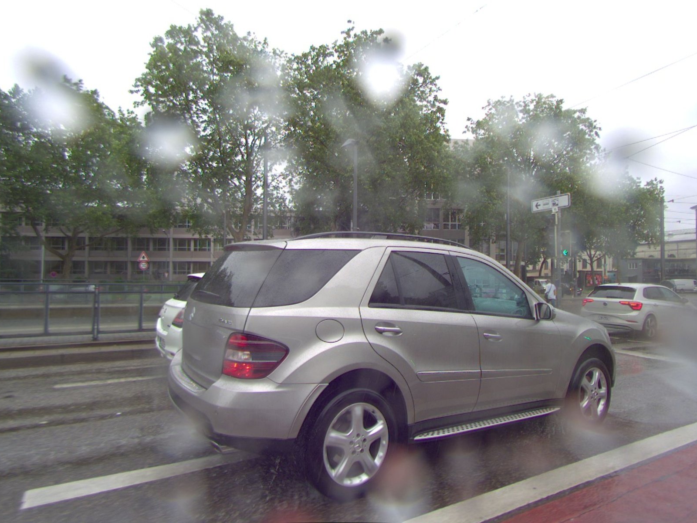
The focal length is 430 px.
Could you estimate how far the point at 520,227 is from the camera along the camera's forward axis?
45580 mm

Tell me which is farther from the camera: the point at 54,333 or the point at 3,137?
the point at 3,137

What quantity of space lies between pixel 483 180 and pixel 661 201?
42.4 metres

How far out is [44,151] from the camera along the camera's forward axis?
41764 millimetres

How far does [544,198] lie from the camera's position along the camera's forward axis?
1551 cm

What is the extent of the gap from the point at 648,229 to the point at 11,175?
86.6 m

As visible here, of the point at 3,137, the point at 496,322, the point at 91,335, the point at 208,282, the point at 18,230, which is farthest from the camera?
the point at 18,230

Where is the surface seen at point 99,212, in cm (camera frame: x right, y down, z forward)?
(-2485, -470, 4228)

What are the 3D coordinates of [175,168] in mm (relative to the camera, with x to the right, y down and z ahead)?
(-13275, -6855, 32704)

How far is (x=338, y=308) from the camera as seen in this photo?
2.91 meters

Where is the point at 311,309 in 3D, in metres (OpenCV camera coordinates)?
(-0.24, 0.30, 2.79)

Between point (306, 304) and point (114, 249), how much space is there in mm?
63124

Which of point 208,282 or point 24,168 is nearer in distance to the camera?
point 208,282

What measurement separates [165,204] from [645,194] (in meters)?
70.1

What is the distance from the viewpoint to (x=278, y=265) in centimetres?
275

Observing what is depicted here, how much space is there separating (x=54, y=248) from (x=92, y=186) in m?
9.26

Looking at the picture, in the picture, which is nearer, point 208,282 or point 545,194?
point 208,282

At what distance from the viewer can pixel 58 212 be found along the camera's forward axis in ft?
143

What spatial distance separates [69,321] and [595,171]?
4559 cm

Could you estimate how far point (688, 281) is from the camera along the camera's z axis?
242 feet

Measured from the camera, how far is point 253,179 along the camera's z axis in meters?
35.5

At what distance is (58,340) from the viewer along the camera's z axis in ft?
23.4

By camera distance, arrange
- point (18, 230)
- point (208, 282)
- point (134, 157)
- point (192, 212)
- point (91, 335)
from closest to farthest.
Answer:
1. point (208, 282)
2. point (91, 335)
3. point (134, 157)
4. point (192, 212)
5. point (18, 230)
